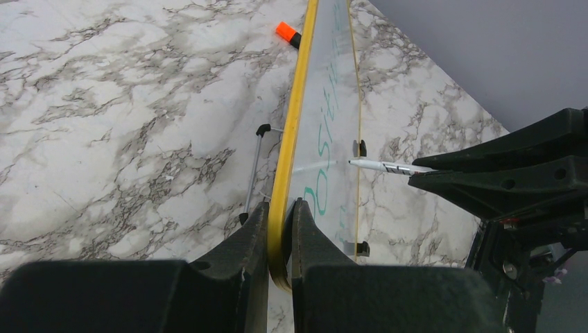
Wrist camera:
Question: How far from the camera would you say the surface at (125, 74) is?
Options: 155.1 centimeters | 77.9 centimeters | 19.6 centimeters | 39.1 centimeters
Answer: 39.1 centimeters

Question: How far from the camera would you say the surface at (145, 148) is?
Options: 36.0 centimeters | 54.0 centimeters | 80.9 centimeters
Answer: 36.0 centimeters

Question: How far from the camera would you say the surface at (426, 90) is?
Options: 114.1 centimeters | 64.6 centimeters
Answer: 64.6 centimeters

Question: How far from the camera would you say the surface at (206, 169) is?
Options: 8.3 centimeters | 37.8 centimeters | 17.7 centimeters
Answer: 37.8 centimeters

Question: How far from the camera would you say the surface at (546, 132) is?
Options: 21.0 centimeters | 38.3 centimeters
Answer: 21.0 centimeters

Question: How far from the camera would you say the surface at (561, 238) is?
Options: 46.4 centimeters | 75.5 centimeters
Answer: 46.4 centimeters

